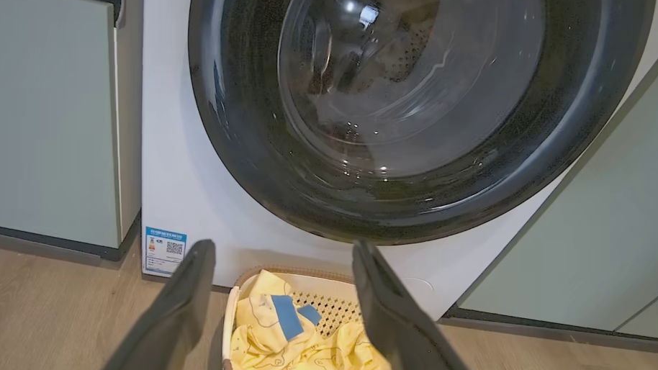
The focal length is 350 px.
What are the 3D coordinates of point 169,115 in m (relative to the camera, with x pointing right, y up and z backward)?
(-0.207, 0.090, -0.442)

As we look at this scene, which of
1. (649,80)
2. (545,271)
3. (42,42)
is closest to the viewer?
(42,42)

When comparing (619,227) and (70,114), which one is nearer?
(70,114)

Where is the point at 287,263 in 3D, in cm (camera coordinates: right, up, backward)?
(-7.4, -14.0, -62.1)

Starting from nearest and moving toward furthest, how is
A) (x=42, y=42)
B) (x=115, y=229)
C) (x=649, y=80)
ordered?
(x=42, y=42) → (x=649, y=80) → (x=115, y=229)

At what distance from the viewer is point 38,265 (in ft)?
1.96

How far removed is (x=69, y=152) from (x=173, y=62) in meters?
0.22

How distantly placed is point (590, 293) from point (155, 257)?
2.760 feet

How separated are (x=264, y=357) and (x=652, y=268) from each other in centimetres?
73.9

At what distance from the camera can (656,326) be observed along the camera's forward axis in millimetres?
835

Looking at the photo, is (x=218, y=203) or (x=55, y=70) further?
(x=218, y=203)

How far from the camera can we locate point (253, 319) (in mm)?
505

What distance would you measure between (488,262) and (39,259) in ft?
2.75

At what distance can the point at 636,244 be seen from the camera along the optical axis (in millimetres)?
655

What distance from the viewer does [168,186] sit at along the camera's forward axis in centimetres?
50.6

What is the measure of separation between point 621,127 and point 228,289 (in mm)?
668

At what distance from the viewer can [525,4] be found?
406 mm

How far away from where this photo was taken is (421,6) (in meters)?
0.42

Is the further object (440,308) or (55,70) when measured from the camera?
(440,308)

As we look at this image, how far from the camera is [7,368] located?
447 mm

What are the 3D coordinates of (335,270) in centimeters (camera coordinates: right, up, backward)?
(1.0, -15.5, -63.8)

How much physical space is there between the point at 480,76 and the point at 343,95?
168 mm

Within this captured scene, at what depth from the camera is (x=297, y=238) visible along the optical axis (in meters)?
0.58
